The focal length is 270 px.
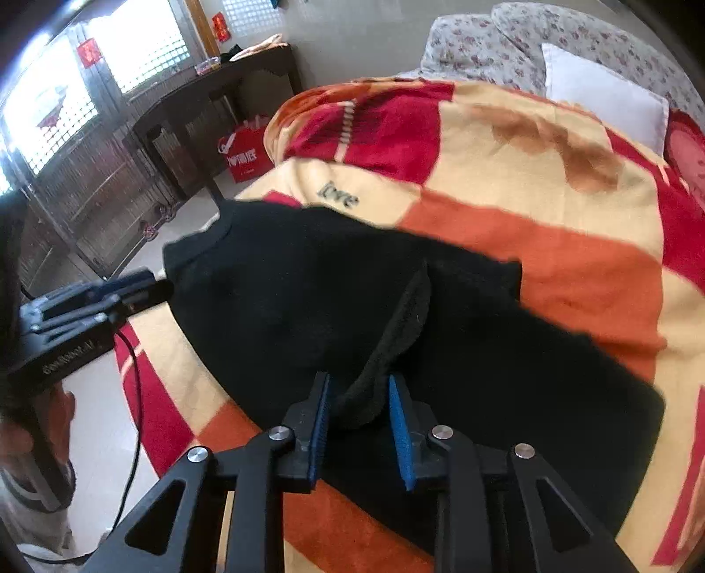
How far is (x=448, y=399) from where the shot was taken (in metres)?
0.12

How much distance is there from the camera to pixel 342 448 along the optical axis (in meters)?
0.12

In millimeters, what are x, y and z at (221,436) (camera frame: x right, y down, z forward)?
(-89, 83, 153)

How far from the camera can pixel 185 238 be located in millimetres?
243

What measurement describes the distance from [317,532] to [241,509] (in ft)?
0.33

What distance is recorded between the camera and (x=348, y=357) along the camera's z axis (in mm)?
146

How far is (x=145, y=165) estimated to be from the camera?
1.35m

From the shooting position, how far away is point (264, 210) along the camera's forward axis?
226mm

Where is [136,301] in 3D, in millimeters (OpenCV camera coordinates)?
(-135, -7, 128)

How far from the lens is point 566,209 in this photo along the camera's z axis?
173mm

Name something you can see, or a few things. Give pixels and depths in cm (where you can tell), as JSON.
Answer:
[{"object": "black cable", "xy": [139, 396]}, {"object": "pants", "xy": [308, 299], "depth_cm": 16.9}]

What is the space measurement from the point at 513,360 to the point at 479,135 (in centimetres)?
23.6

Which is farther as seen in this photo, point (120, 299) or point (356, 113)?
point (356, 113)

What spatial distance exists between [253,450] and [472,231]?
0.679 feet

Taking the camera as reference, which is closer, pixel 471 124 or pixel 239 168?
pixel 471 124

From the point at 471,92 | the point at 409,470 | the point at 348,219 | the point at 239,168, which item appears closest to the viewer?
the point at 409,470

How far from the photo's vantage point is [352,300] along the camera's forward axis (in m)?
0.16

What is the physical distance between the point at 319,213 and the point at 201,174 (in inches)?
54.84
